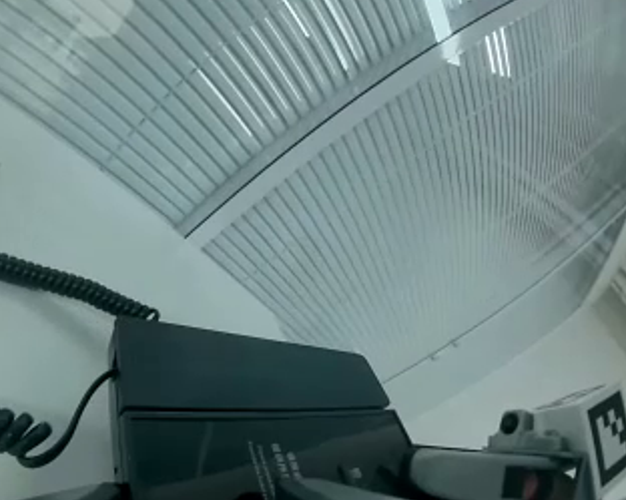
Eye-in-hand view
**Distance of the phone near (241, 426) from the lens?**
3.7 inches

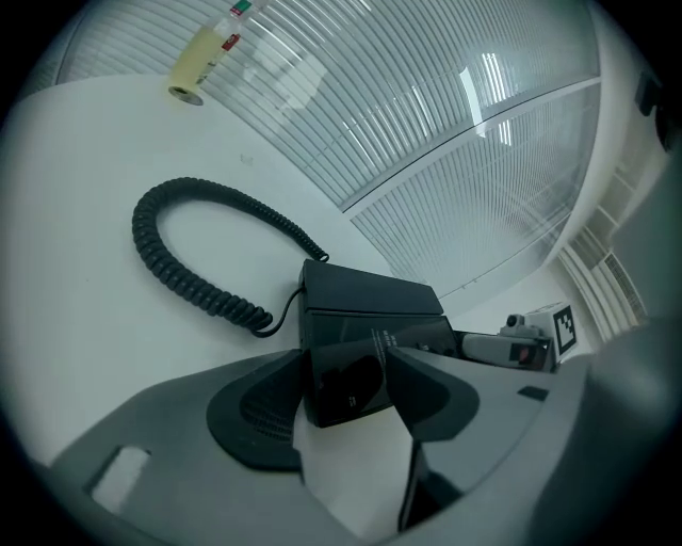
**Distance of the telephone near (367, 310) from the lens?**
4.5 inches

